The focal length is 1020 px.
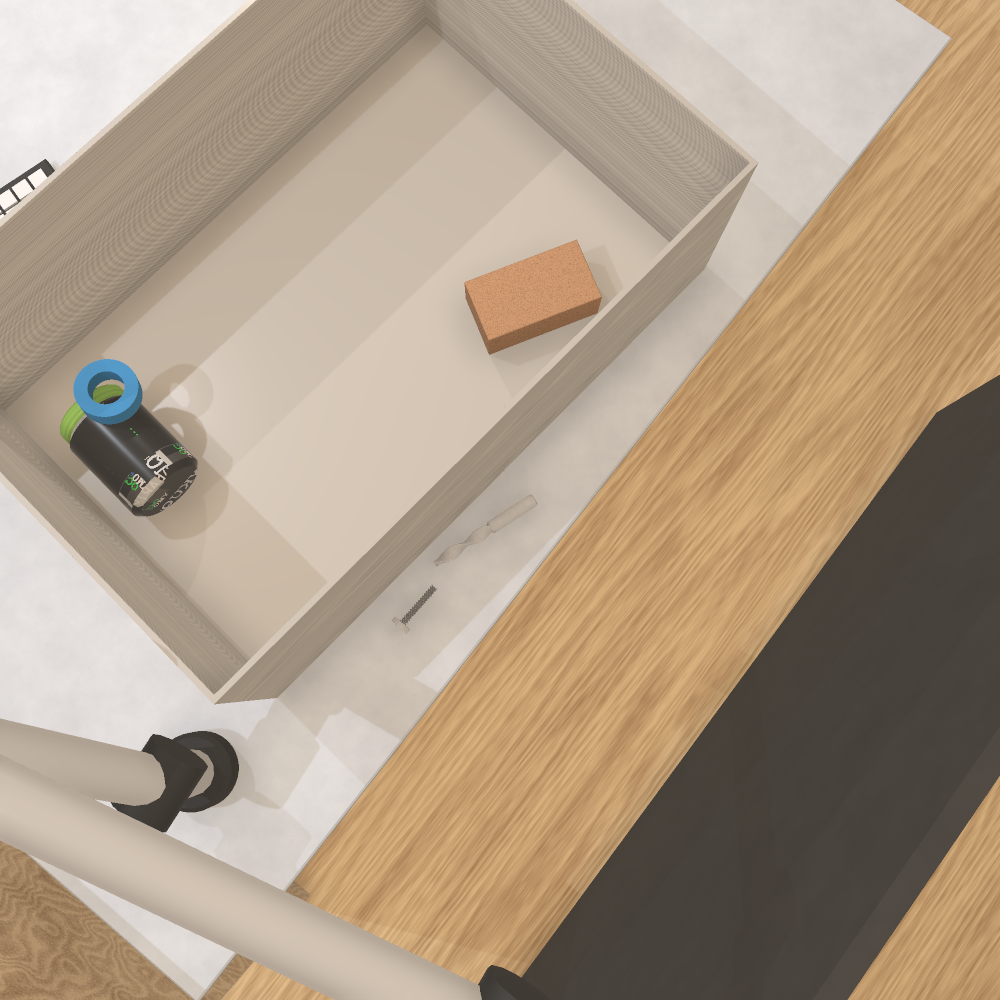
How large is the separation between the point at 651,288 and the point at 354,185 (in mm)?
360

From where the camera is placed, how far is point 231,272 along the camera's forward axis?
1.037m

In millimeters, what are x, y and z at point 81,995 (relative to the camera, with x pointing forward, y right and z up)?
(938, -384, -455)

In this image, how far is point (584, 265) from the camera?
990 mm

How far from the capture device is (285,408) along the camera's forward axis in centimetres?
101.3

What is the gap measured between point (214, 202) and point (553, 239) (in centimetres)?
34.3

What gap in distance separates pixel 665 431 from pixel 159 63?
3.352 feet

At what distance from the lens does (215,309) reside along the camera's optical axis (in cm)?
103.0

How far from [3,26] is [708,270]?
0.789 metres

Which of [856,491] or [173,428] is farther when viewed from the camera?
[856,491]

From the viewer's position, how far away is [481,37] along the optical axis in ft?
3.322

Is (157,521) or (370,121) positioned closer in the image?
(157,521)

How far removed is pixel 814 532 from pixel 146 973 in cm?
122.7

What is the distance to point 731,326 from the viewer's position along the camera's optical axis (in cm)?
182.3

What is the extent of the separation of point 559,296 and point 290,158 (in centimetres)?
32.5

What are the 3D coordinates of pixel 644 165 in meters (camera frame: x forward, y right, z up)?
(0.961, 0.136, 0.314)

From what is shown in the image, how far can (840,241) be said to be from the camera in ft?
6.072

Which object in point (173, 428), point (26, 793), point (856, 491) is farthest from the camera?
point (856, 491)

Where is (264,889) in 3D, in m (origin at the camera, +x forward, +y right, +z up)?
(0.599, -0.138, -0.228)

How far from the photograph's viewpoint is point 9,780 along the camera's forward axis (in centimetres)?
58.0

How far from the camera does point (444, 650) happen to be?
3.203 feet

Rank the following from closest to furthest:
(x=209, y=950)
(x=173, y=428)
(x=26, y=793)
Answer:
(x=26, y=793)
(x=209, y=950)
(x=173, y=428)
